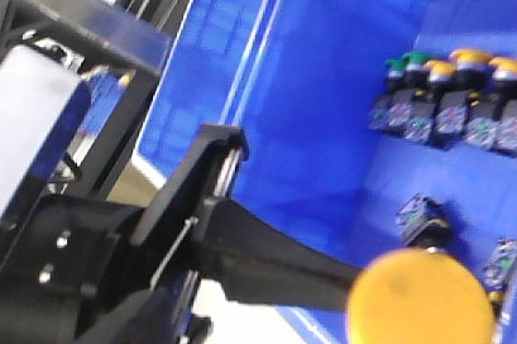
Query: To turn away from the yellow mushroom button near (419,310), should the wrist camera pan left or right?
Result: left
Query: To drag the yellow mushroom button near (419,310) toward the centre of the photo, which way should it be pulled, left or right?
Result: left
